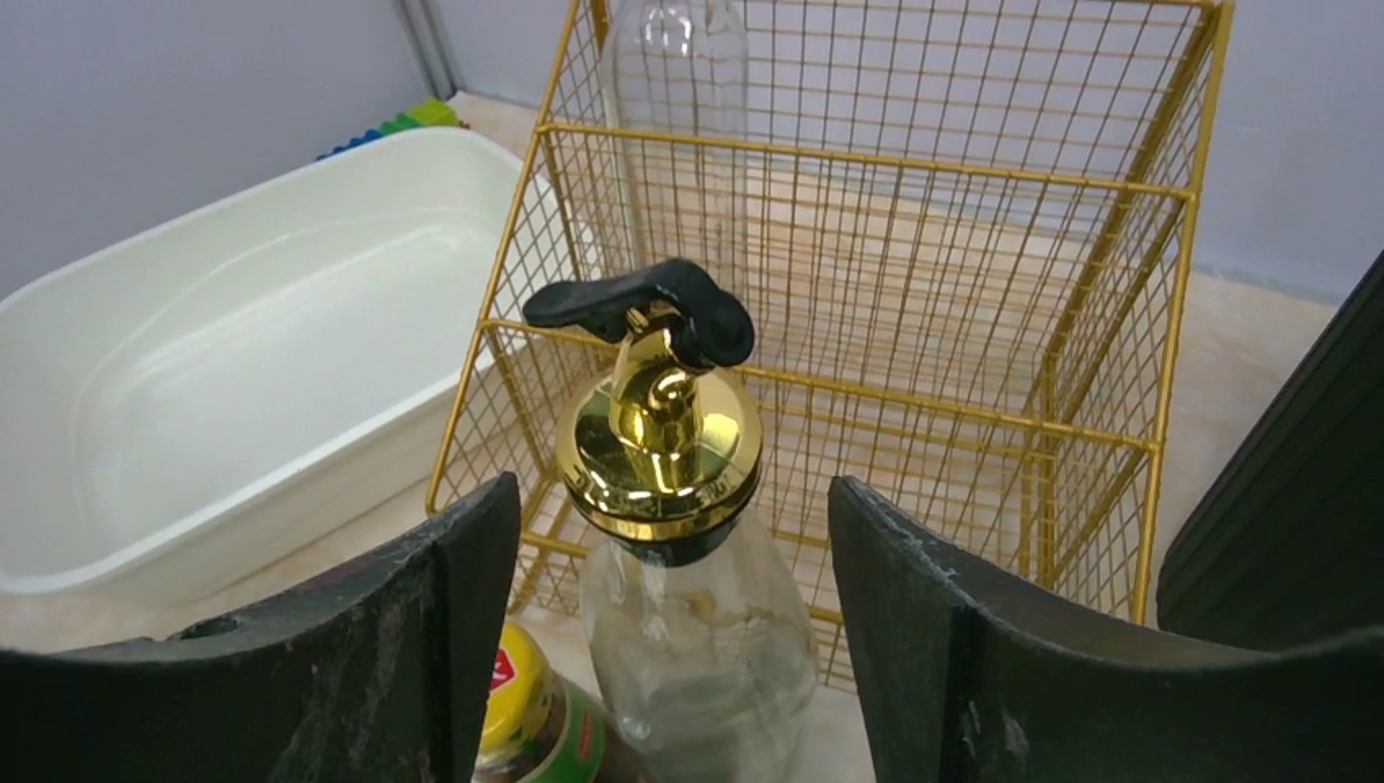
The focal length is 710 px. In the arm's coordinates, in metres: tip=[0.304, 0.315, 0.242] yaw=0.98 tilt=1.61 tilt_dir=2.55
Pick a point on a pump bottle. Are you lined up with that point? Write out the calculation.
Pump bottle: pixel (692, 627)
Where the gripper would land if lowered vertically: (722, 782)
Error right in the picture ≈ 0.003 m
Error up in the picture ≈ -0.022 m (measured in the arm's xy plane; from this camera angle, the point appears above the landing spot)
Picture right, in the arm's axes = (cos(yaw), sin(yaw)) = (cos(0.98), sin(0.98)) = (0.557, 0.830)
Picture up, in the arm's axes = (-sin(yaw), cos(yaw)) = (-0.830, 0.557)
Move = error right × picture right + error up × picture up = 0.003 × (0.557, 0.830) + (-0.022) × (-0.830, 0.557) = (0.020, -0.010) m
Target = tip + move = (0.304, 0.315) + (0.020, -0.010) = (0.324, 0.305) m
Length of the move = √(0.020² + (-0.010)²) = 0.022 m
Lined up (within 0.02 m)? 0.022 ≥ 0.02, so no
